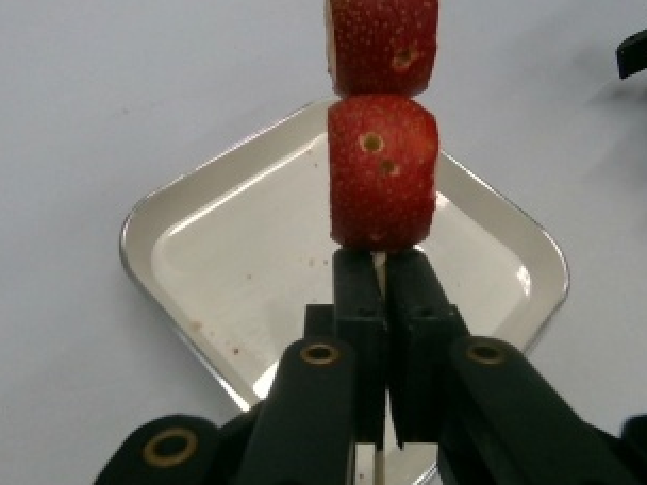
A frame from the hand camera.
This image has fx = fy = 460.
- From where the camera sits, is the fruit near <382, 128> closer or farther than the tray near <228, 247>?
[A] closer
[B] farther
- [A]
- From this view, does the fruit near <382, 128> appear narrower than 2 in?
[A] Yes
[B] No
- [A]
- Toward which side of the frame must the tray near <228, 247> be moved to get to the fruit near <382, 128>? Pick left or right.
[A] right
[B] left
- [A]
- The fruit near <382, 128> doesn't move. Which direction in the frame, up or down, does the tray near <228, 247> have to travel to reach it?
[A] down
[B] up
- [B]
